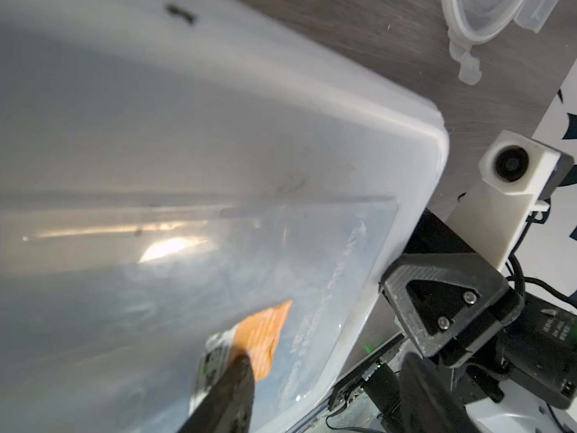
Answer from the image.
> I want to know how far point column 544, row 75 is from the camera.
342 millimeters.
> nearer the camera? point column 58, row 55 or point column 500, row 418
Point column 58, row 55.
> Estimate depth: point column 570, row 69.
395 millimeters.
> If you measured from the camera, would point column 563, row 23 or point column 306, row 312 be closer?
Point column 306, row 312.
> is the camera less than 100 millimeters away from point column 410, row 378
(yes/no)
Yes.
